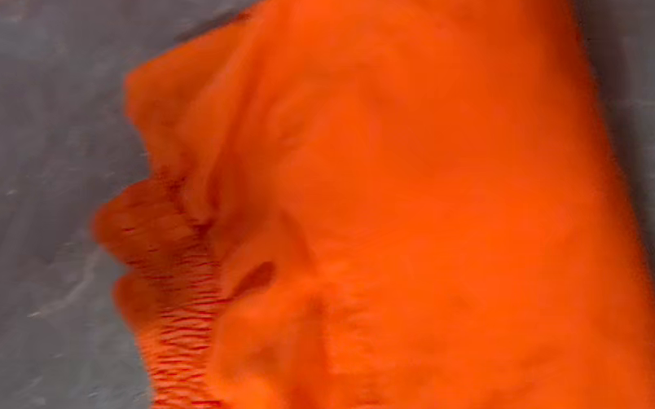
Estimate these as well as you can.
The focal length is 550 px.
Question: Is the distance from the camera to the point at (418, 15) greater than the distance to the point at (213, 111)? (yes/no)
Answer: no

Question: The point at (248, 90) and the point at (640, 34): which one is nearer to the camera? Tell me briefly.
Answer: the point at (640, 34)

Question: What is the distance between the camera and the point at (444, 31)? Tell me briefly.
Answer: It's about 0.196 m away.

